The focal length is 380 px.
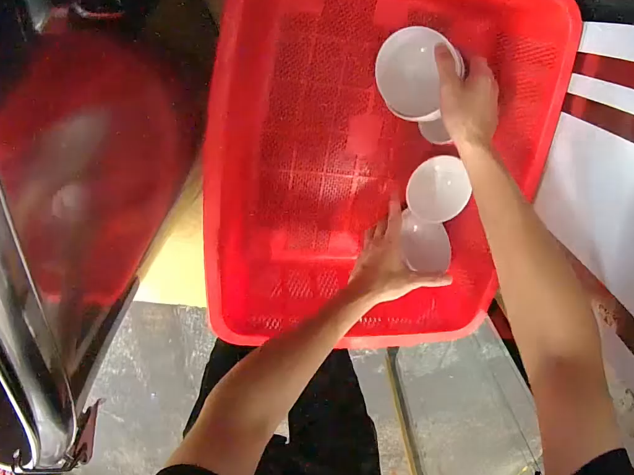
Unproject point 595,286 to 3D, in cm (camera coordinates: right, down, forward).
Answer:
(30.2, 6.0, 33.5)

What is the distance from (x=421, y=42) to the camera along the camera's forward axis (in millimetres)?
448

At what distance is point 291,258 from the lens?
62.5 centimetres

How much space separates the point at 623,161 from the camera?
0.971 ft

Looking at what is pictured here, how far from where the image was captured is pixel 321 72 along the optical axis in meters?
0.507

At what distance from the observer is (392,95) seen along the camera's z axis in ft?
1.622

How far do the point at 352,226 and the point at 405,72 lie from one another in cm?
26.2

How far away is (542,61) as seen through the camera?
39.1 centimetres

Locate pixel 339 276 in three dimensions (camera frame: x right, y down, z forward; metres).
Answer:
(0.038, 0.065, 0.637)

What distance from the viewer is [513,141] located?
451 mm

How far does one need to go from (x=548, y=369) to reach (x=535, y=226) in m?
0.138

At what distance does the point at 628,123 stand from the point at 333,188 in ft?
1.410

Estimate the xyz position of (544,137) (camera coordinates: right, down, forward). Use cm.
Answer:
(29.4, -13.2, 42.1)

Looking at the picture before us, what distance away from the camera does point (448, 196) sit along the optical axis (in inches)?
23.49

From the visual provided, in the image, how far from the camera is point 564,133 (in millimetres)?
407
